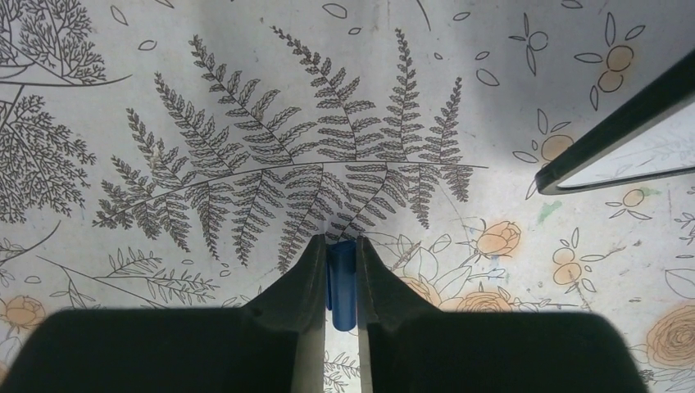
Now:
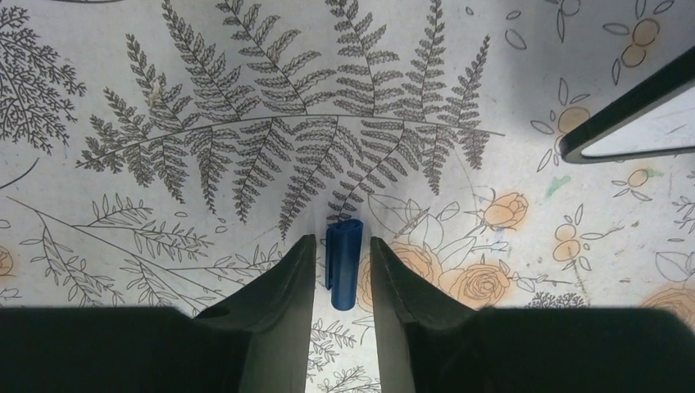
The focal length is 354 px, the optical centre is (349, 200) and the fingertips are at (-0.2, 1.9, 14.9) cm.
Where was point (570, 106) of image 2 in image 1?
[551, 134]
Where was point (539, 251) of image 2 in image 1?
[538, 276]
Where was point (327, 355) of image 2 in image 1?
[336, 386]
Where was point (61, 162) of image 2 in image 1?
[79, 223]
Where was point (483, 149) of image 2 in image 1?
[468, 182]
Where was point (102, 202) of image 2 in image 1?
[117, 255]
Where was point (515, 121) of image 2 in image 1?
[497, 153]
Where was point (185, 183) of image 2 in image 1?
[189, 234]
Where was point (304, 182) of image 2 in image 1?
[297, 225]
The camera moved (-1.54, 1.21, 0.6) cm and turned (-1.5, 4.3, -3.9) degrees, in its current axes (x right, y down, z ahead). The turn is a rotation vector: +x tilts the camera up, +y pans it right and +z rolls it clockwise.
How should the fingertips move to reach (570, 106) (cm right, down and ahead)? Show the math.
In image 1: (551, 134)
Lens distortion: small
With the camera's turn undone = (551, 134) rotated by (1.5, -4.3, 3.9) degrees = (522, 140)
Parallax in x = 522 - 570 = -48 px
Pixels from centre = 522 - 349 = 173 px
Depth = (focal length * move right - pixels from centre * move ahead) / parallax = (354 * (-1.54) - 173 * 0.6) / (-48) = (-545.16 - 103.8) / (-48) = -648.96 / (-48) = 13.5 cm
Right of the camera = (x - centre x) * depth / focal length = (570 - 349) * 13.5 / 354 = 8.4 cm
Down from the camera = (y - centre y) * depth / focal length = (106 - 200) * 13.5 / 354 = -3.6 cm
Offset = (right, down, depth) - fingertips = (8.4, -3.6, 13.5) - (-0.2, 1.9, 14.9) = (8.6, -5.5, -1.4) cm
Between the fingers? no
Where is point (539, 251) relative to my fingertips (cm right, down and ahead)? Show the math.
In image 1: (538, 276)
Lens distortion: small
With the camera's turn undone = (538, 276) rotated by (1.5, -4.3, 3.9) degrees = (499, 275)
Parallax in x = 499 - 539 = -40 px
Pixels from centre = 499 - 349 = 150 px
Depth = (focal length * move right - pixels from centre * move ahead) / parallax = (354 * (-1.54) - 150 * 0.6) / (-40) = (-545.16 - 90) / (-40) = -635.16 / (-40) = 15.9 cm
Right of the camera ~ 8.7 cm
Down from the camera ~ 2.3 cm
Offset = (right, down, depth) - fingertips = (8.7, 2.3, 15.9) - (-0.2, 1.9, 14.9) = (8.9, 0.4, 1.0) cm
Between the fingers? no
